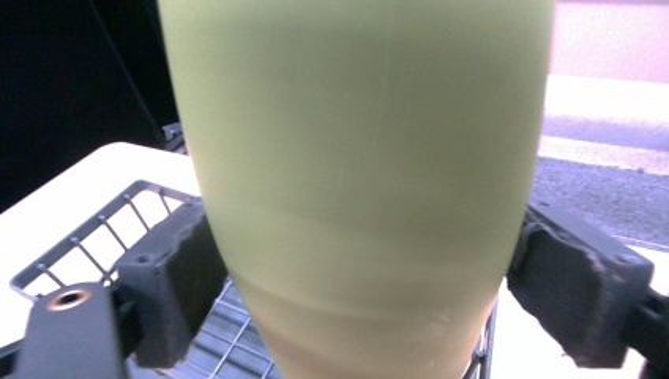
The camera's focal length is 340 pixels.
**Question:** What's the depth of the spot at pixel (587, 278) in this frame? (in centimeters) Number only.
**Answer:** 6.6

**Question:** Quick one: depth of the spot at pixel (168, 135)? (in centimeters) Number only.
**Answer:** 145.8

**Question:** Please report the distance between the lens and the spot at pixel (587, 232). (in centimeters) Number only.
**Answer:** 7.2

